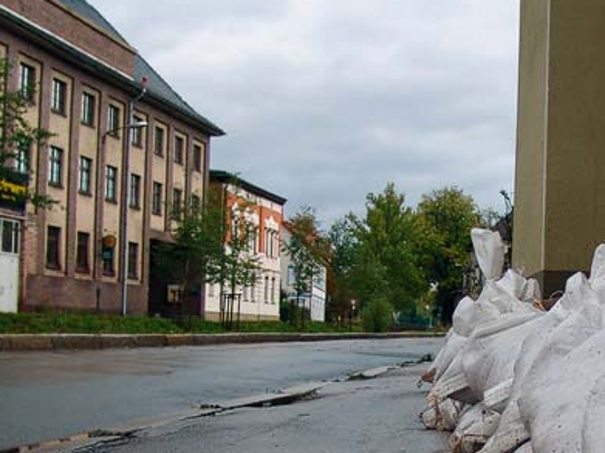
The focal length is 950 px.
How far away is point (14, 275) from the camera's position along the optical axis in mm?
31527

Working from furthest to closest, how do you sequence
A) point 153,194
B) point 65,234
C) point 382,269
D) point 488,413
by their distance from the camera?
1. point 382,269
2. point 153,194
3. point 65,234
4. point 488,413

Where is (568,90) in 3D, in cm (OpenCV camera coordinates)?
(176, -90, 628)

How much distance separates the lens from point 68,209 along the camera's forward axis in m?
34.8

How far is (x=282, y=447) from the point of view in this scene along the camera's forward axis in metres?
4.21

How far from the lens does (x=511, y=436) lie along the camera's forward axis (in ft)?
8.19

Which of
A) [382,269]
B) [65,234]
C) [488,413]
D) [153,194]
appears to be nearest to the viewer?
[488,413]

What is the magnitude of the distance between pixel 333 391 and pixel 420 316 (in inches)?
2217

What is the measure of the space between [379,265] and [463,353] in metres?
48.9

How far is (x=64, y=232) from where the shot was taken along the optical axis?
34.7 metres

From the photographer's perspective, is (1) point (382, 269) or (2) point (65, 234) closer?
(2) point (65, 234)

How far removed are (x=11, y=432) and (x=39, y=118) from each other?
29.8 metres

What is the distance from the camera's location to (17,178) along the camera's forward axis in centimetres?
2388

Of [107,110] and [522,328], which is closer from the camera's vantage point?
[522,328]

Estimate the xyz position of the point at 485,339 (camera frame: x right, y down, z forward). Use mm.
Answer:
(696, 429, 3578)

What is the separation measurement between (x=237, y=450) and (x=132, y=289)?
34599mm

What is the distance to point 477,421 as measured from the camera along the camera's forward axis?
3.42 m

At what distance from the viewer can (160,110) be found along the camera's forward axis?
4163 centimetres

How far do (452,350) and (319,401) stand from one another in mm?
2071

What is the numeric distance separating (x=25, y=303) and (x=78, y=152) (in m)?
6.38

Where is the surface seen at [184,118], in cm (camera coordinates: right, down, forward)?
(-496, -458, 4345)

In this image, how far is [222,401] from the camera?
23.3ft

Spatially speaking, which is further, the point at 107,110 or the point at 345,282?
the point at 345,282
